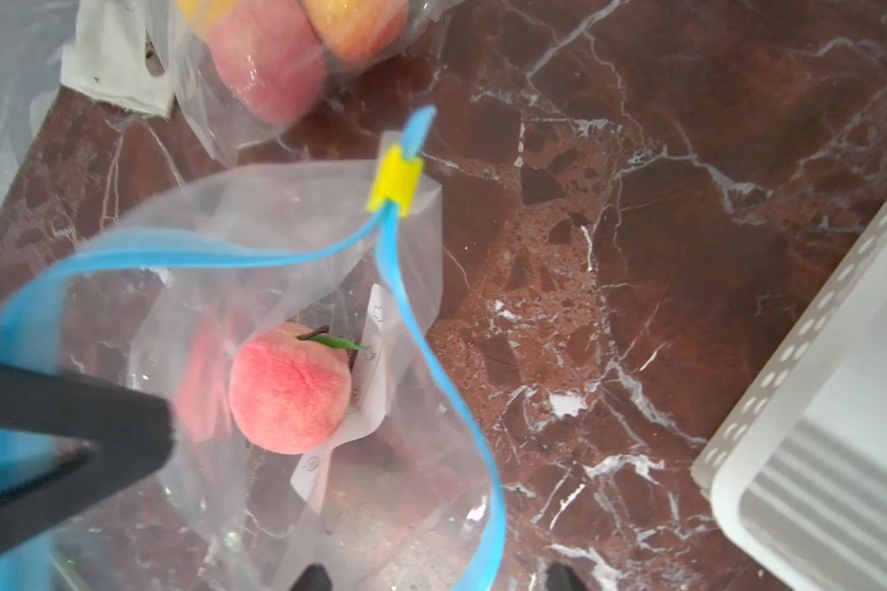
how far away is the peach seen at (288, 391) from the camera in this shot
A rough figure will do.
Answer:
24 cm
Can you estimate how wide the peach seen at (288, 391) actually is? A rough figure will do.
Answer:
7 cm
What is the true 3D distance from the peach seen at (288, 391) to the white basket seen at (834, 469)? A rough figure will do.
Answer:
29 cm
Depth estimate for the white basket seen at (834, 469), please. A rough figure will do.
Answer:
22 cm
